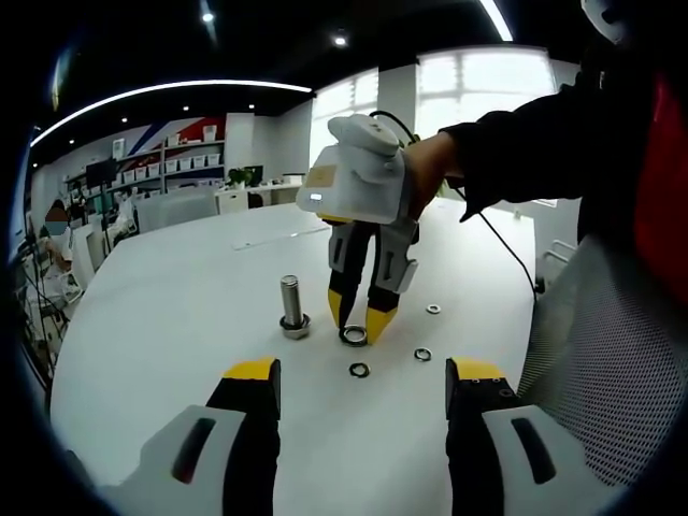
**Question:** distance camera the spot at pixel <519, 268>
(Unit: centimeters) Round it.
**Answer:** Maybe 46 centimeters.

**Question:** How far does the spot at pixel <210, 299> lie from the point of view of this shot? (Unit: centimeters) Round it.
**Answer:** The spot at pixel <210, 299> sits about 29 centimeters away.

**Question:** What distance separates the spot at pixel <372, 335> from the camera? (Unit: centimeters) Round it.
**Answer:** The depth is 22 centimeters.

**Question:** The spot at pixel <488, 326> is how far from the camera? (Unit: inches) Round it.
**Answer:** About 10 inches from the camera.

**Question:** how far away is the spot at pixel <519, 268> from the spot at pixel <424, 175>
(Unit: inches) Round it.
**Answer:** I'd say 18 inches.

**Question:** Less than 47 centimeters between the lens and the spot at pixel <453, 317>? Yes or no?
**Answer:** Yes

